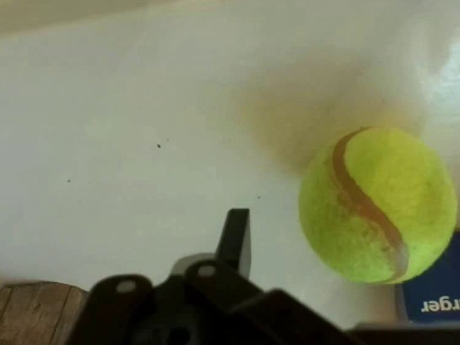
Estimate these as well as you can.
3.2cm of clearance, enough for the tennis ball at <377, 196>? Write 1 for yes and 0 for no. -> 0
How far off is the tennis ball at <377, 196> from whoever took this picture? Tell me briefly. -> Seen from the camera, the tennis ball at <377, 196> lies at a depth of 15.7cm.
